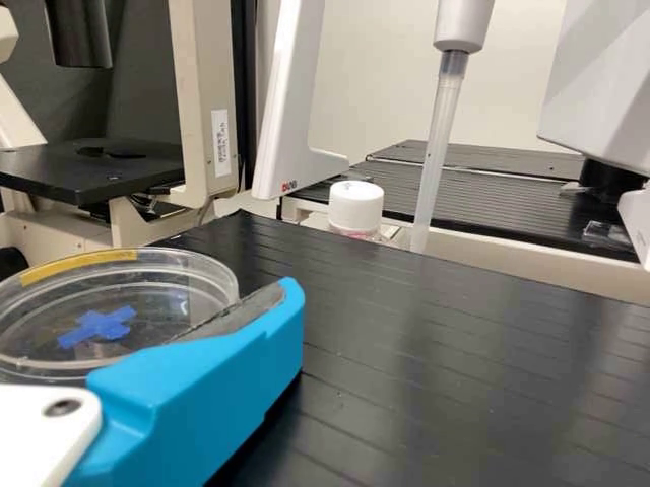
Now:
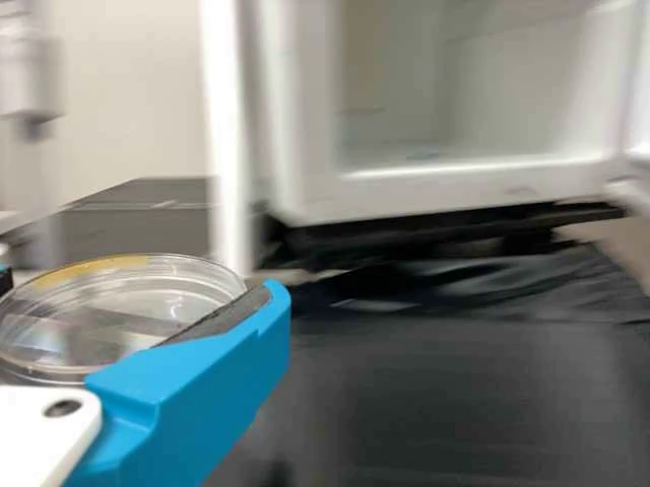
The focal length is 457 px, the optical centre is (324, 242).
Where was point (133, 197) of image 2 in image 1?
[422, 157]
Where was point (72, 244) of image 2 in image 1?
[399, 192]
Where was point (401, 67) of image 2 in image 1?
out of view
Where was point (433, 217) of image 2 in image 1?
out of view
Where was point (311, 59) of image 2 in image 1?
out of view
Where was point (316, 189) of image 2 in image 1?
out of view
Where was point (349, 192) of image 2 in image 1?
out of view
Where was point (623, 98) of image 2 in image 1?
out of view
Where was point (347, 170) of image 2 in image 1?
out of view
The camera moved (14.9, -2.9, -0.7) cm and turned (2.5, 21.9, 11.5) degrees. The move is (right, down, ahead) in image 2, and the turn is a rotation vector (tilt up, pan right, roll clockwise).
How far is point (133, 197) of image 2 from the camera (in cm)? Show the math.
Match in image 1: (422, 157)
Lens distortion: small
Corrected for the turn = (422, 157) rotated by (-2.5, -21.9, -11.5) degrees = (229, 178)
Shift in x = 229 - 133 = 96 px
Pixels from centre = 229 - 324 = -95 px
Depth = (focal length * move right - pixels from centre * move ahead) / shift = (457 * 14.9 - (-95) * (-0.7)) / 96 = (6809.3 - 66.5) / 96 = 6742.8 / 96 = 70.2 cm
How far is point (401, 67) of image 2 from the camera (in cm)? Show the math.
Match in image 1: out of view, so can't triangulate
Depth ~ 58.7 cm
